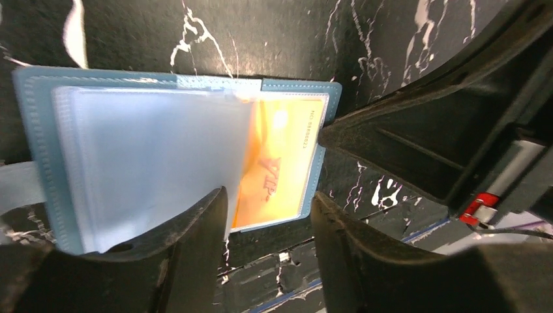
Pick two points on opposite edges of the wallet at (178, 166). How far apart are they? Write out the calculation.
Physical size ≈ 16.1 cm
Edges: (33, 158), (318, 174)
Size in the image = sqrt((318 - 33)^2 + (174 - 158)^2) = 285 px
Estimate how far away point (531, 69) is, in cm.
11.2
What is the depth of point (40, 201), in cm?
13.1
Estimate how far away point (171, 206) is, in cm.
16.5
